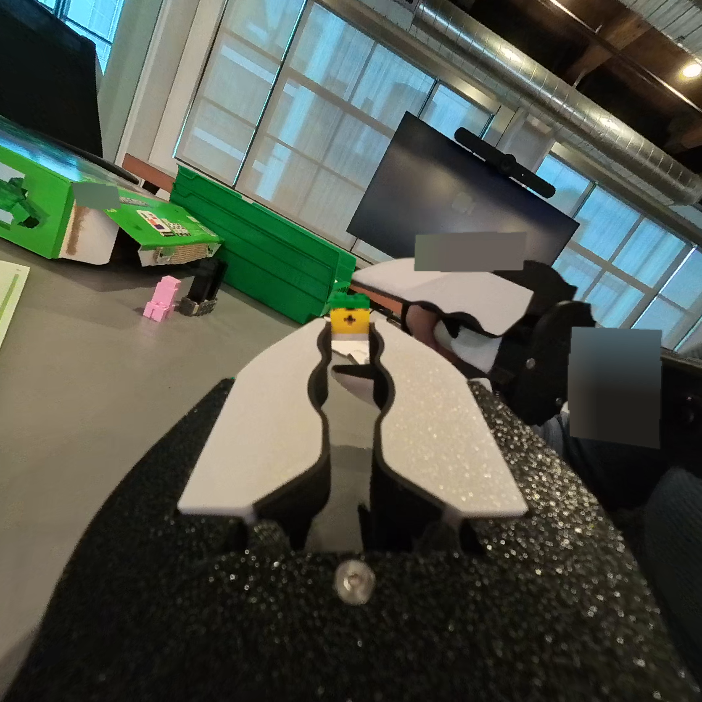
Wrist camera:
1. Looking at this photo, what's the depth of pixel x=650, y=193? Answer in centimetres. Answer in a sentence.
Its depth is about 350.0 cm.
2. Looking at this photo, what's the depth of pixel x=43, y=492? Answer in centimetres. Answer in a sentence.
Its depth is about 13.7 cm.
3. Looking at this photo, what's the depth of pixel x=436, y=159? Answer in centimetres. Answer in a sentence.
Its depth is about 260.7 cm.
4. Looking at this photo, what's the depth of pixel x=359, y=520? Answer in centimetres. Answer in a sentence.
Its depth is about 21.2 cm.
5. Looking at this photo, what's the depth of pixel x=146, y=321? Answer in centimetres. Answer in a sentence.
Its depth is about 30.4 cm.
